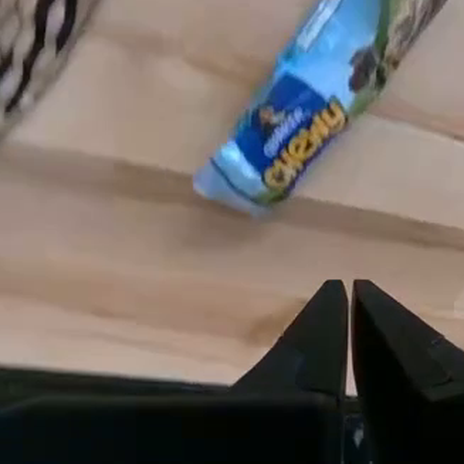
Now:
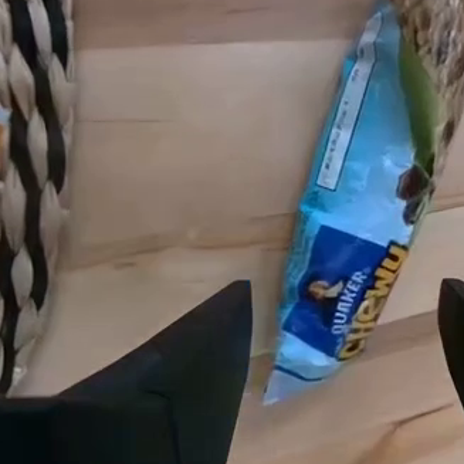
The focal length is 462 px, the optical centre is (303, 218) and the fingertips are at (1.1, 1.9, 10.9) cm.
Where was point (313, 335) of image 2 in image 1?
[249, 149]
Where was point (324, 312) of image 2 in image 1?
[263, 133]
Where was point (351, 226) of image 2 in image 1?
[307, 78]
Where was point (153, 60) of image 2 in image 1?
out of view
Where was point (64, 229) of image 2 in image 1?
[97, 0]
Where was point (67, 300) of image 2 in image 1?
[77, 63]
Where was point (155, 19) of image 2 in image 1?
out of view
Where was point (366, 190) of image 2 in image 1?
[329, 55]
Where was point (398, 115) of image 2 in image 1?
out of view
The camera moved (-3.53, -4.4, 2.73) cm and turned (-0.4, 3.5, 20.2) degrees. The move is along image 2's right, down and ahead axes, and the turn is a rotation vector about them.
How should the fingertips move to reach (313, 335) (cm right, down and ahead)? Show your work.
In image 1: (249, 149)
Lens distortion: small
With the camera's turn undone = (249, 149) rotated by (0.4, -3.5, -20.2) degrees = (199, 173)
Shift in y = 173 - 335 = -162 px
Pixels from centre = 173 - 218 = -45 px
Depth = (focal length × move down - pixels from centre × move ahead) / shift = (462 × (-4.4) - (-45) × 2.73) / (-162) = (-2032.8 - (-122.85)) / (-162) = -1909.95 / (-162) = 11.8 cm
Right of the camera = (x - centre x) × depth / focal length = (313 - 303) × 11.8 / 462 = 0.3 cm
Down from the camera = (y - centre y) × depth / focal length = (335 - 218) × 11.8 / 462 = 3.0 cm
From the fingertips = (right, down, depth) - fingertips = (0.3, 3.0, 11.8) - (1.1, 1.9, 10.9) = (-0.8, 1.1, 0.9) cm
If I closed now, would that point be between the fingertips? maybe
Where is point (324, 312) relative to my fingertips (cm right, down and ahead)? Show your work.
In image 1: (263, 133)
Lens distortion: small
With the camera's turn undone = (263, 133) rotated by (0.4, -3.5, -20.2) degrees = (207, 153)
Shift in y = 153 - 312 = -159 px
Pixels from centre = 153 - 218 = -65 px
Depth = (focal length × move down - pixels from centre × move ahead) / shift = (462 × (-4.4) - (-65) × 2.73) / (-159) = (-2032.8 - (-177.45)) / (-159) = -1855.35 / (-159) = 11.7 cm
Right of the camera = (x - centre x) × depth / focal length = (324 - 303) × 11.7 / 462 = 0.5 cm
Down from the camera = (y - centre y) × depth / focal length = (312 - 218) × 11.7 / 462 = 2.4 cm
From the fingertips = (right, down, depth) - fingertips = (0.5, 2.4, 11.7) - (1.1, 1.9, 10.9) = (-0.6, 0.5, 0.8) cm
If I closed now, would that point be between the fingertips? yes
